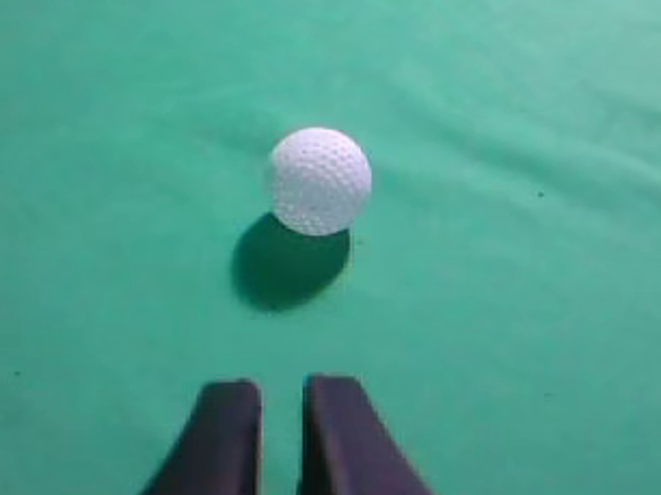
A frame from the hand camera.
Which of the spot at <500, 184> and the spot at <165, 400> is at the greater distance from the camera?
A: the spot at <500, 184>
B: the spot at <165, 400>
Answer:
A
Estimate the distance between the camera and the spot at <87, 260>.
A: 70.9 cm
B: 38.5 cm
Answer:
B
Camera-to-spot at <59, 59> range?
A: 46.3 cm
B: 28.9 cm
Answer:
A
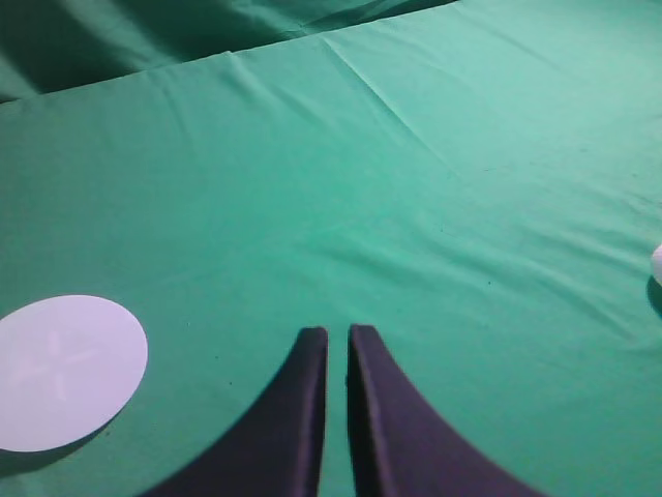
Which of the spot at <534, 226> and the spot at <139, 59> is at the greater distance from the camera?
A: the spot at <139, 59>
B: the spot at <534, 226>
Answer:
A
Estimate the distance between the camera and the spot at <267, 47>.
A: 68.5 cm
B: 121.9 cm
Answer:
A
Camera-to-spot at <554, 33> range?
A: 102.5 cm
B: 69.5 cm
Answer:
B
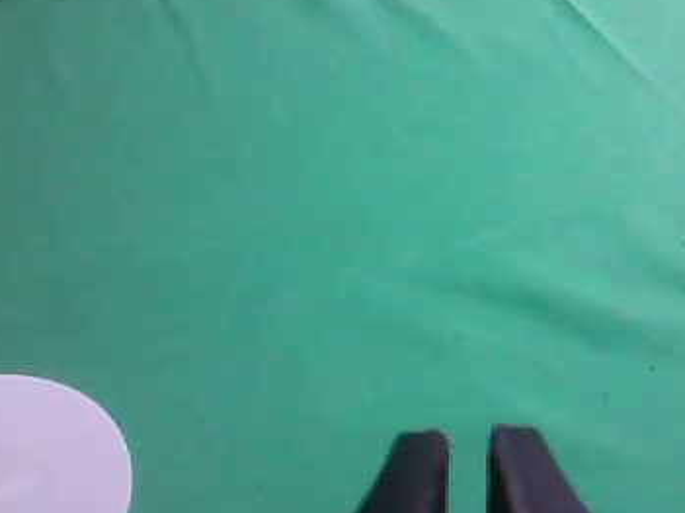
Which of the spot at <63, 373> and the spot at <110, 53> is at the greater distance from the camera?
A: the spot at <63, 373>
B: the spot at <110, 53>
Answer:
B
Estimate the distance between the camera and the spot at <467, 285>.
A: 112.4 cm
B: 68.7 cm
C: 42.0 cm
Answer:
C
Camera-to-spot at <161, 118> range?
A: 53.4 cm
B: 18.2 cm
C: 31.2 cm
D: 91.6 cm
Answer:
A
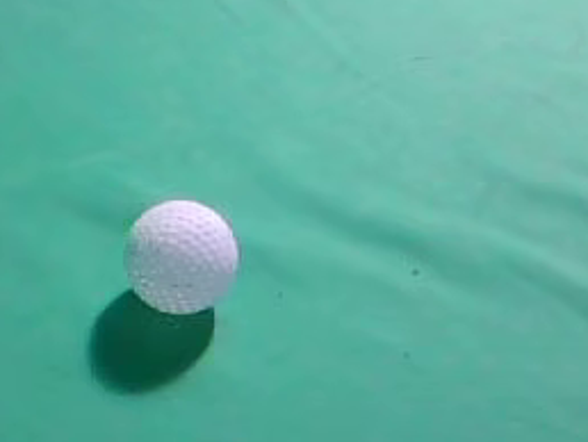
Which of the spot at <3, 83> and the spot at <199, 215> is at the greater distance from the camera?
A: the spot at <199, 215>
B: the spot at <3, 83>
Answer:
B
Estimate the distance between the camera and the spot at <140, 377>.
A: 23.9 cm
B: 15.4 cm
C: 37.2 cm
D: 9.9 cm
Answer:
C
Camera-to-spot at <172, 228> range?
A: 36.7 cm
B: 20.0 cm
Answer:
A
